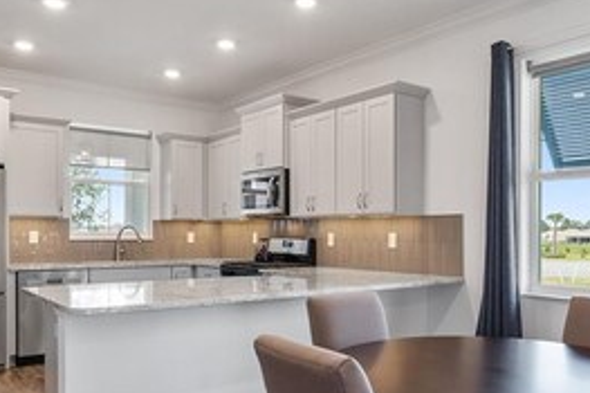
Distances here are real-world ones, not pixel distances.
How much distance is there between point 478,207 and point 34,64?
413 cm

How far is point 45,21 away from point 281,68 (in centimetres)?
199

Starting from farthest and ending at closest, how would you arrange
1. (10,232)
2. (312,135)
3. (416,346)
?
(10,232) → (312,135) → (416,346)

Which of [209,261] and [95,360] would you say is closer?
[95,360]

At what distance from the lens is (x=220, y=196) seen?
649cm

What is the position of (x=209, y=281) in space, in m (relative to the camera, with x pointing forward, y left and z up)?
(3.67, 0.51, -0.55)

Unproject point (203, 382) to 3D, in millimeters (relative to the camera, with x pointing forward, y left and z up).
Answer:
(3259, 500, -1056)

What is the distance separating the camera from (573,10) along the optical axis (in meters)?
3.40

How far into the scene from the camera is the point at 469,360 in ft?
7.17

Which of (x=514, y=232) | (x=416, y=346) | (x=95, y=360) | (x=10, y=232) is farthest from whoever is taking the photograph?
(x=10, y=232)

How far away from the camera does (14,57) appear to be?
5328mm

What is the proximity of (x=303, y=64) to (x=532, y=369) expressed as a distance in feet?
12.7

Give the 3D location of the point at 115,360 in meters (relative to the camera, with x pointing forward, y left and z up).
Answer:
(3.02, 0.90, -0.85)

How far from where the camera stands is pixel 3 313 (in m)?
5.09

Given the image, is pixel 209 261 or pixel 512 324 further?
pixel 209 261

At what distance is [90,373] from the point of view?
296 centimetres

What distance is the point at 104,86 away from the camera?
623cm

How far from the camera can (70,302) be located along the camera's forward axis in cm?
287

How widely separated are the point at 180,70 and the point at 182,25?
4.12 feet

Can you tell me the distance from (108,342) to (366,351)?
1381 millimetres

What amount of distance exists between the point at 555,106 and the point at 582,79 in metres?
0.23

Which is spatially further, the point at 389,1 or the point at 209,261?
the point at 209,261

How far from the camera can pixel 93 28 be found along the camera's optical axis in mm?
4507
